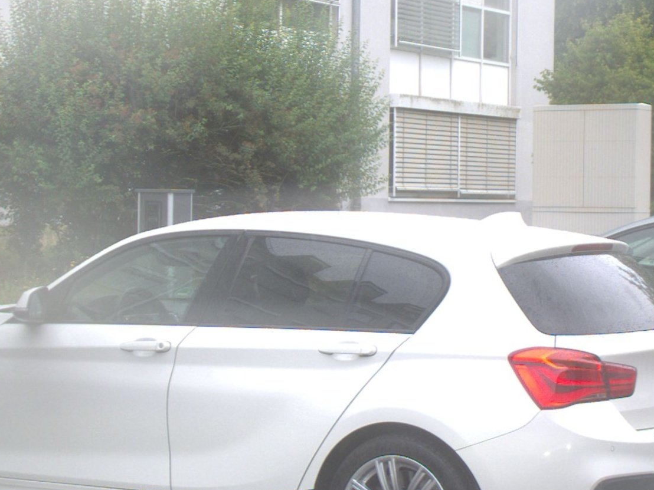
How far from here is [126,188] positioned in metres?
15.4

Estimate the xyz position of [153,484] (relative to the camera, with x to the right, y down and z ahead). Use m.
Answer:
(-0.70, 0.96, 8.12)

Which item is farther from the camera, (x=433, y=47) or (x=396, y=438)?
(x=433, y=47)

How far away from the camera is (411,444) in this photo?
760 centimetres

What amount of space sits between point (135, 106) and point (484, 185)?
15782 mm

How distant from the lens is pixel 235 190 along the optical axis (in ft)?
52.8

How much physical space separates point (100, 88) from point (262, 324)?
772 cm

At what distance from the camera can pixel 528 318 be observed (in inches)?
295

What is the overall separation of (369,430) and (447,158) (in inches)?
867

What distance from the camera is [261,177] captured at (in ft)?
51.4

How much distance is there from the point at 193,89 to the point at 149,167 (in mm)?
678

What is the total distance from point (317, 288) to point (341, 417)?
0.51 meters

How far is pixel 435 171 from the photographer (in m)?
29.1

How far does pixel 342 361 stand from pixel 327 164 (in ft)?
28.2

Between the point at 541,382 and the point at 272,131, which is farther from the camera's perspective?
the point at 272,131

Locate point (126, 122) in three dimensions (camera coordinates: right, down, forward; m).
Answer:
(-1.50, -0.91, 15.11)

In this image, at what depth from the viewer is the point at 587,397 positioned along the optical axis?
24.0ft

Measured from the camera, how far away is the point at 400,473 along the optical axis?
7.46m

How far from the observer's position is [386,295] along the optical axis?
297 inches

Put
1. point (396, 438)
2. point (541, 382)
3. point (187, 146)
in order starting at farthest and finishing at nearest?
1. point (187, 146)
2. point (396, 438)
3. point (541, 382)

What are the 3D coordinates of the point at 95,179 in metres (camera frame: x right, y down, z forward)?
(-1.73, -0.49, 15.16)

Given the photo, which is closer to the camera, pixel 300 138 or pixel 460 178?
pixel 300 138

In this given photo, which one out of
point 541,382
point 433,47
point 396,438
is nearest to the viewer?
point 541,382
